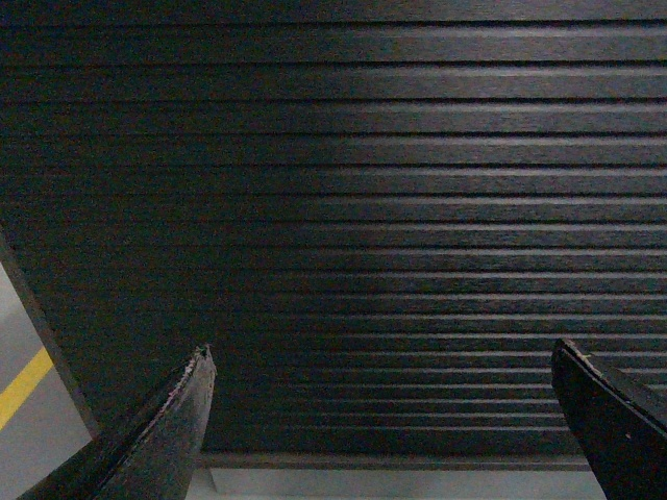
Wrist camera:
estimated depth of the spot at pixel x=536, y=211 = 0.324 meters
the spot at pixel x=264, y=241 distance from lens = 0.342 meters
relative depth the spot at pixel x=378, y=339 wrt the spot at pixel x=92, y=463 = 0.329 meters
